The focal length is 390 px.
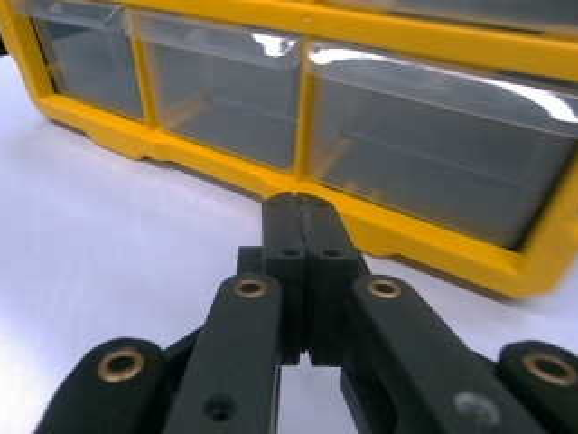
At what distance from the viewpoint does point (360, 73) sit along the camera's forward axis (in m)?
0.175

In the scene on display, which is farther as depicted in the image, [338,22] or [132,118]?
[132,118]

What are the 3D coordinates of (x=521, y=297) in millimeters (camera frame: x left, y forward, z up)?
(-110, 194, -38)

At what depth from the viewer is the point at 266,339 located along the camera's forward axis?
6.1 centimetres

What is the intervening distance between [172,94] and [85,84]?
96 millimetres

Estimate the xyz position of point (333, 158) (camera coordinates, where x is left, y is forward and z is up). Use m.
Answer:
(-0.024, 0.219, 0.032)

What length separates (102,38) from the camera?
25.6 centimetres

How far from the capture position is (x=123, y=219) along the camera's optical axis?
0.242 m

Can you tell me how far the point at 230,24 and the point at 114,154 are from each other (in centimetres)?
15.6

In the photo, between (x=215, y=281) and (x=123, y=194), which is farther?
(x=123, y=194)

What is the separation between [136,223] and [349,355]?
0.195 meters

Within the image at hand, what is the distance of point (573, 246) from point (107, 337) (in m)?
0.208

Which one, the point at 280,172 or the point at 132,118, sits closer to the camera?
the point at 280,172

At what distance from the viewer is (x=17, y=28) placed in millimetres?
282

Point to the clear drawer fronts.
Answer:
(459,100)

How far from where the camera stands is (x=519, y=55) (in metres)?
0.146

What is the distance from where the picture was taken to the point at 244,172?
0.247 meters

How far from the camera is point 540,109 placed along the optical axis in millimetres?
150
